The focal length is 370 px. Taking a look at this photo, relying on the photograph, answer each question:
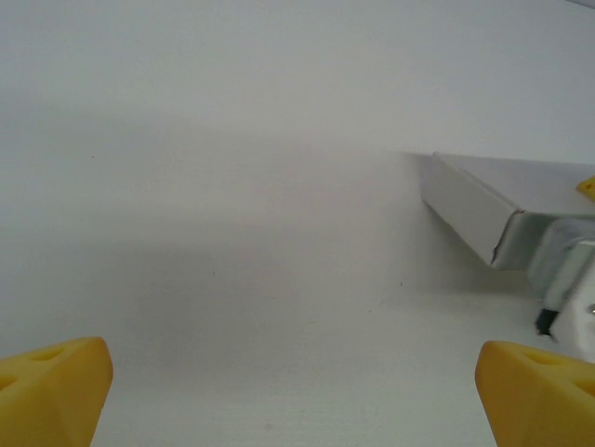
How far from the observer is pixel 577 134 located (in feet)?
1.278

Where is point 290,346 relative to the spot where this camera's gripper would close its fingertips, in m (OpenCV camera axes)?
(-0.004, 0.041, 0.131)

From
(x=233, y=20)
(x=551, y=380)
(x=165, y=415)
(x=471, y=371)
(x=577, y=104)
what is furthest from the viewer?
(x=577, y=104)

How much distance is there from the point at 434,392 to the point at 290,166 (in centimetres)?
18.4

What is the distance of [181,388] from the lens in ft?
0.655

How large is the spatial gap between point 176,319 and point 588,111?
489mm

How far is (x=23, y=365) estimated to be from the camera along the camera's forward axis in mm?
74

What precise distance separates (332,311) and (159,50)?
24.2 cm

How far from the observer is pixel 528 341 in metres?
0.269

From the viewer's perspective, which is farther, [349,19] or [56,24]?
[349,19]

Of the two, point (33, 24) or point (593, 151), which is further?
point (593, 151)

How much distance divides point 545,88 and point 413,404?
0.386 meters

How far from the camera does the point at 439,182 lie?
274 millimetres

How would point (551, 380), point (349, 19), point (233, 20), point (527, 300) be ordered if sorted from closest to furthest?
1. point (551, 380)
2. point (527, 300)
3. point (233, 20)
4. point (349, 19)

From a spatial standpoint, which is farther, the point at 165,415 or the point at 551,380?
the point at 165,415

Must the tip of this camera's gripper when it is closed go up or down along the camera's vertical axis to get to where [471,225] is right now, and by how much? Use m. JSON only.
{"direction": "up", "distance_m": 0.033}

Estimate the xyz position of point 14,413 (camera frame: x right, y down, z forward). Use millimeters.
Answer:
(-49, 33, 63)

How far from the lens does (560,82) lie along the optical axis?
42.2 cm

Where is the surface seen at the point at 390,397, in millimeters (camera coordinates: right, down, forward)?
(61, 109, 227)

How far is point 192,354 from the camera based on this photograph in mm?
208

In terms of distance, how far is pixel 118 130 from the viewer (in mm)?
252

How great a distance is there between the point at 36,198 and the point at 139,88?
0.355ft

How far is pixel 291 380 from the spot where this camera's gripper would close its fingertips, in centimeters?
13.6

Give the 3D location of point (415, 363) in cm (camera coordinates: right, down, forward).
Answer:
(8.0, 9.2, 24.0)

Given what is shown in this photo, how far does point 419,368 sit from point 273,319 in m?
0.103

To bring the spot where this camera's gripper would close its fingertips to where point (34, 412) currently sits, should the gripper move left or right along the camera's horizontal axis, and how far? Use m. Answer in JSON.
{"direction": "left", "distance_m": 0.051}

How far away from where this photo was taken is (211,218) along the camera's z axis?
244 mm
